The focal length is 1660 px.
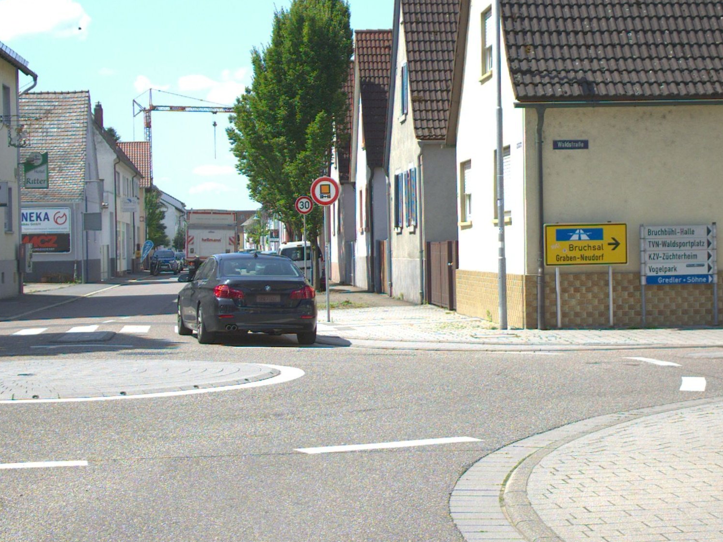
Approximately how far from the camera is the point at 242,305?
2529cm

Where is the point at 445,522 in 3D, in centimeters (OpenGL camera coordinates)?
(46, -137, -911)

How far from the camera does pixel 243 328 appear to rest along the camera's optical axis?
2539 cm

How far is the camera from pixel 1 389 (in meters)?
16.3

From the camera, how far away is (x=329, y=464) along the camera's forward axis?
1135 centimetres

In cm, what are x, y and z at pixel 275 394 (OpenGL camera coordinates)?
(-83, -118, -1593)

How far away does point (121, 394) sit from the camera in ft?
51.9

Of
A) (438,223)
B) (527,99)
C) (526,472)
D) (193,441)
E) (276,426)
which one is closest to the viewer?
(526,472)

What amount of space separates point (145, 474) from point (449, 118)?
103ft

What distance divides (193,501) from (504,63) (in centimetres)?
2333

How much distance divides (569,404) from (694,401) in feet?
4.12

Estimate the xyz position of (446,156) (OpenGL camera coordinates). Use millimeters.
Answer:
(2119, 2836, -41307)

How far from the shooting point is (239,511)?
9.35 meters

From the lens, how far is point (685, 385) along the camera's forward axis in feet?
56.2

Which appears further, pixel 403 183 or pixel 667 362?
pixel 403 183

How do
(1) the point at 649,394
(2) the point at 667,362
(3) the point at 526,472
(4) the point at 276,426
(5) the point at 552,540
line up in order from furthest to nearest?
1. (2) the point at 667,362
2. (1) the point at 649,394
3. (4) the point at 276,426
4. (3) the point at 526,472
5. (5) the point at 552,540

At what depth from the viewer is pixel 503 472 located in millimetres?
11089

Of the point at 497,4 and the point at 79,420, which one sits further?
the point at 497,4

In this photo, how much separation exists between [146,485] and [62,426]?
10.6 ft

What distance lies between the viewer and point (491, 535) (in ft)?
28.8

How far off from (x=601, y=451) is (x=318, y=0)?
44.6 m

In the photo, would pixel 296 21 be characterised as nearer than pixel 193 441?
No

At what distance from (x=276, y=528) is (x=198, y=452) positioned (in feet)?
10.5
